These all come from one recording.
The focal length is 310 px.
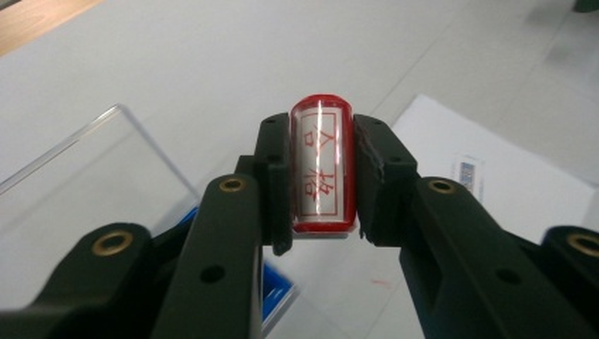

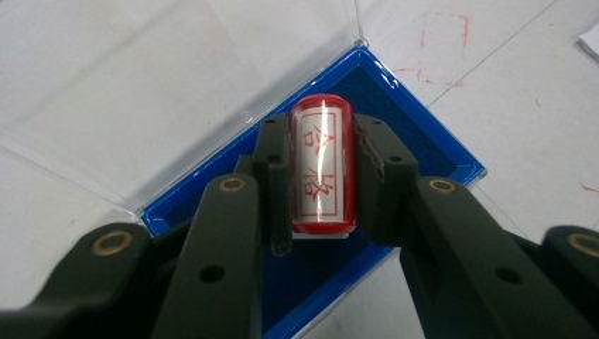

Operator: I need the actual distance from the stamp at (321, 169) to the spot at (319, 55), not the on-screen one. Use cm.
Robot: ~9.1 cm
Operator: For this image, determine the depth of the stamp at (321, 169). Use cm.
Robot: It's roughly 10.1 cm from the lens.
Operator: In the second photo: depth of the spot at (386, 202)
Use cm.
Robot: 8.5 cm, roughly.
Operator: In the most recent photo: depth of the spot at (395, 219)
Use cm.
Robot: Maybe 8.7 cm.
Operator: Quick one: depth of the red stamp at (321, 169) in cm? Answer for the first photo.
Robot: Depth: 10.1 cm.
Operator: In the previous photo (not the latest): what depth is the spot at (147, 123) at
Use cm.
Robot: That's 25.6 cm.
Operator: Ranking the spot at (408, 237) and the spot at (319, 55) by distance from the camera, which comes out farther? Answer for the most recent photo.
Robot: My answer is the spot at (319, 55).
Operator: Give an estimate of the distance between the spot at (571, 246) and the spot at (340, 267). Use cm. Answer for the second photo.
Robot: My estimate is 8.2 cm.
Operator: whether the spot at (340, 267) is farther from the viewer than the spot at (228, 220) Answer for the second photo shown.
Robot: yep
